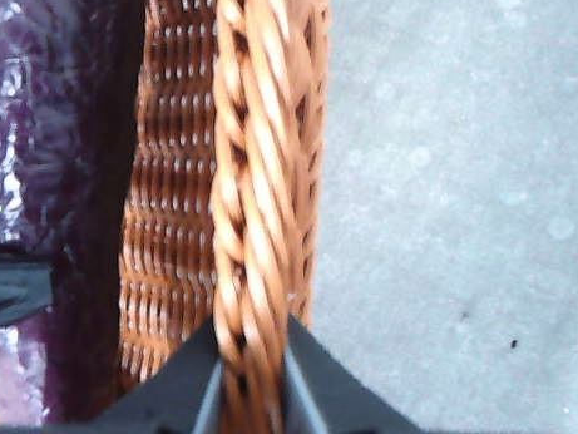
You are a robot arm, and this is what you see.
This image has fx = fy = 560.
<question>From where the camera sits, does the point at [232, 231] lie nearer than the point at [564, 343]?</question>
<answer>Yes.</answer>
<question>Calculate the distance from the dark grey table at [473, 163] to the point at [468, 429]. In inches, please. Round it.</question>
<answer>5 inches.</answer>
<question>Looking at this photo, what's the depth of the point at [468, 429]? In inches, please. Round it.</question>
<answer>11 inches.</answer>
<question>Along the viewing direction, how far away is the point at [451, 255]? In inches, please. Round it.</question>
<answer>12 inches.</answer>
<question>How distant is the point at [451, 255] from the point at [574, 425]? In inches, please. Round it.</question>
<answer>4 inches.</answer>
<question>the depth at the dark grey table at [473, 163]? In inches, please. Round it.</question>
<answer>12 inches.</answer>
<question>Report the depth value at the point at [572, 427]. In inches, please. Round it.</question>
<answer>11 inches.</answer>
